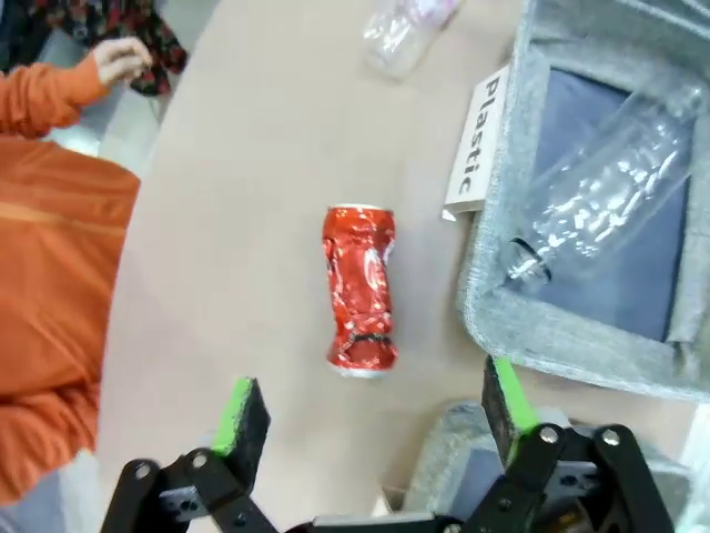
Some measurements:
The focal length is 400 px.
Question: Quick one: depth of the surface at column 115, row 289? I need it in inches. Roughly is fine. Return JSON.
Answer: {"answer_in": 14}

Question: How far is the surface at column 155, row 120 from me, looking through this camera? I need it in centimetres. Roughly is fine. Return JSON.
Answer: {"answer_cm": 129}

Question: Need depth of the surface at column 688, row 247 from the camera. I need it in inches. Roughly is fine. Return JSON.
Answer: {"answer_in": 11}

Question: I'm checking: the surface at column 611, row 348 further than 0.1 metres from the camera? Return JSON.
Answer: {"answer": true}

